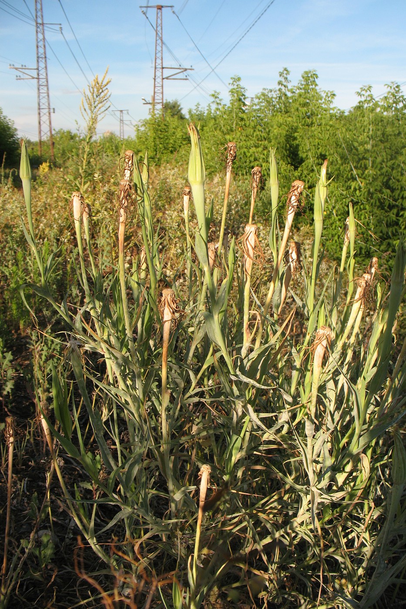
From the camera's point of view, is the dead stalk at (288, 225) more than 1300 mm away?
No.
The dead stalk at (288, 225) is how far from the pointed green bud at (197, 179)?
140 mm.
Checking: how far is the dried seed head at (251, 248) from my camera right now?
648 mm.
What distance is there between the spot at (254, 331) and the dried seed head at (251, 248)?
113 mm.
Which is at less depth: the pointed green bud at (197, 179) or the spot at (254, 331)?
The pointed green bud at (197, 179).
